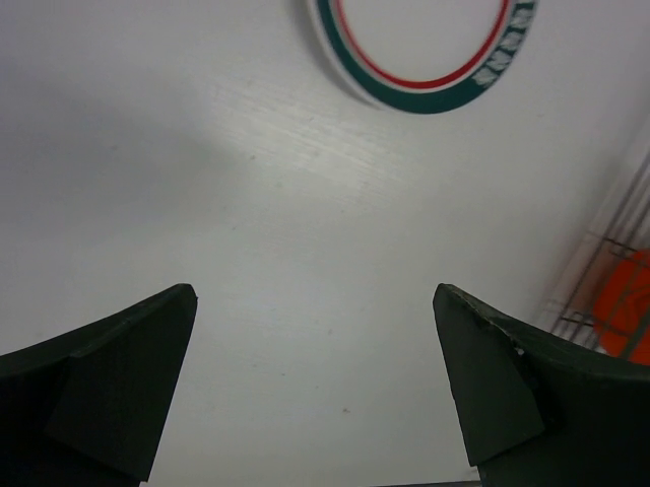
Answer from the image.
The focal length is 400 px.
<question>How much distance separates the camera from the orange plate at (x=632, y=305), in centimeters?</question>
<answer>I'd estimate 45.4 centimeters.</answer>
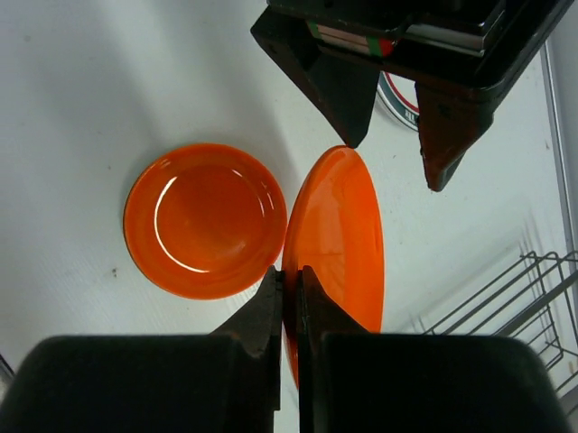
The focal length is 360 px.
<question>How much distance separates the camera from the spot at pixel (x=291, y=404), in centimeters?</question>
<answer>I'd estimate 42.3 centimeters.</answer>
